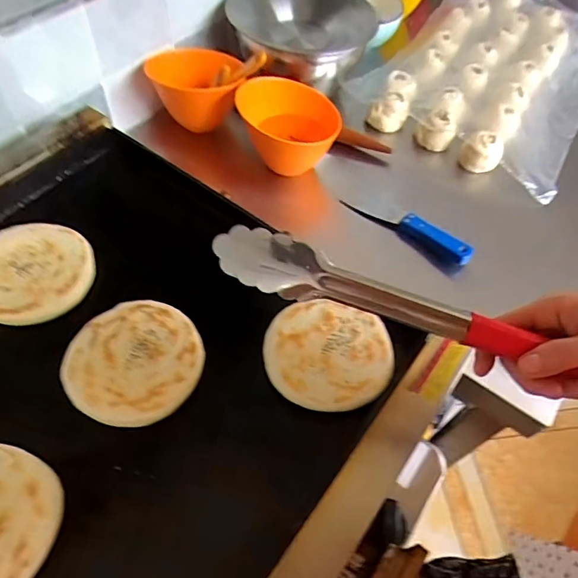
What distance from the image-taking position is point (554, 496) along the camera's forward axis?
1236mm

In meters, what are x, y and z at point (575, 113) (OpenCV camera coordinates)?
(0.633, -0.388, 1.050)

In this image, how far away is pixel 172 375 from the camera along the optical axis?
17.55 inches

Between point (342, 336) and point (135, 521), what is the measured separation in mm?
252

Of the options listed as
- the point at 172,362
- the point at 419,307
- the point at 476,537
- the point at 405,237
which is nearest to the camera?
the point at 419,307

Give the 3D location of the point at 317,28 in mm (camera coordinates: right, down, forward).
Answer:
(53, -481, 878)

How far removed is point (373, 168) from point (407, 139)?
5.33 inches

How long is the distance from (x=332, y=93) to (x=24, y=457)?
2.607 ft

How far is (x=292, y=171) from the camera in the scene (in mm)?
785

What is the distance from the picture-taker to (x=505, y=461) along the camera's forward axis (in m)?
1.287

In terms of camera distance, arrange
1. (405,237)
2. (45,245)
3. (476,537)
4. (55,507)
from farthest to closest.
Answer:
(476,537) > (405,237) > (45,245) > (55,507)

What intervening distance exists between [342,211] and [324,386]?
403mm

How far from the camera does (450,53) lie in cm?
114.3

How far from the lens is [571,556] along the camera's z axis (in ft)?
0.840

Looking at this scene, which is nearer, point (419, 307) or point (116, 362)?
point (419, 307)

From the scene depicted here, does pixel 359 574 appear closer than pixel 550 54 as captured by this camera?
Yes

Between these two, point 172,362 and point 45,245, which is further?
point 45,245

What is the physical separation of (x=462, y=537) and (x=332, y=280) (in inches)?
46.74

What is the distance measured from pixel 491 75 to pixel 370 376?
2.803 feet

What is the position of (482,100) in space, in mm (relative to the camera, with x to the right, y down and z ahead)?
(391, -381, 961)

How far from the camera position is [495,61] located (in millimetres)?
1075

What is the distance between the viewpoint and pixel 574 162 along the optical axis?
95.4 centimetres

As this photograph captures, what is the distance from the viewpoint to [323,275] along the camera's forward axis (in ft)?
1.039
